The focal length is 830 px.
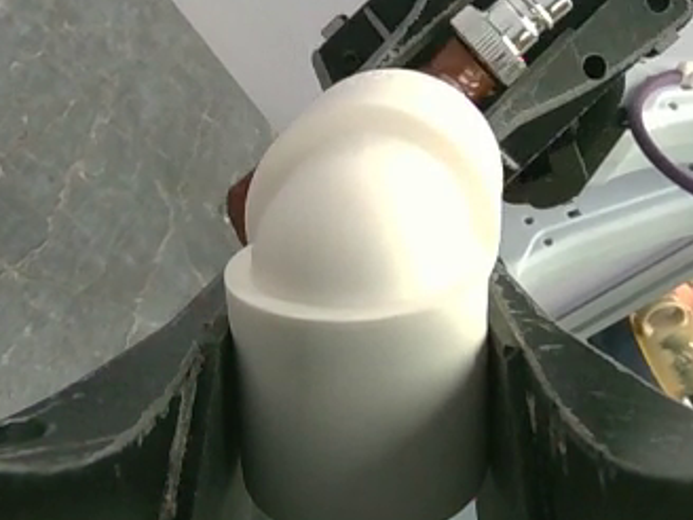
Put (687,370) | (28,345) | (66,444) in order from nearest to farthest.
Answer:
(66,444) → (28,345) → (687,370)

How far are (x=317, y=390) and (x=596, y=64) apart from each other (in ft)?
0.605

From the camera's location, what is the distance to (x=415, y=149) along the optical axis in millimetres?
105

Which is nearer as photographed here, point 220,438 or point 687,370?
point 220,438

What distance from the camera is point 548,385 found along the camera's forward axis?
8.7cm

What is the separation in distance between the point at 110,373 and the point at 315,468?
0.092 ft

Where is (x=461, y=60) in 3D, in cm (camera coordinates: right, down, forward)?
(3.2, -5.6, 22.5)

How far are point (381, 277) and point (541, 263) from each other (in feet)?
1.452

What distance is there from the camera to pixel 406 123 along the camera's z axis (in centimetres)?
10.6

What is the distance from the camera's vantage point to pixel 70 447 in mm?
70

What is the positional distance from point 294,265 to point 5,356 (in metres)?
0.315

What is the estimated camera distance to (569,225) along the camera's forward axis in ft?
1.718

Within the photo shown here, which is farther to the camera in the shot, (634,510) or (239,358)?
(239,358)

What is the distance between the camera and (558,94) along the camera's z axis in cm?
23.8

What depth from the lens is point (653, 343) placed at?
2.928ft

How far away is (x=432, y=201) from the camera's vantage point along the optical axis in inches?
3.95

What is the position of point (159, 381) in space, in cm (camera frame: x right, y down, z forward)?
(-2.0, 1.3, 9.0)
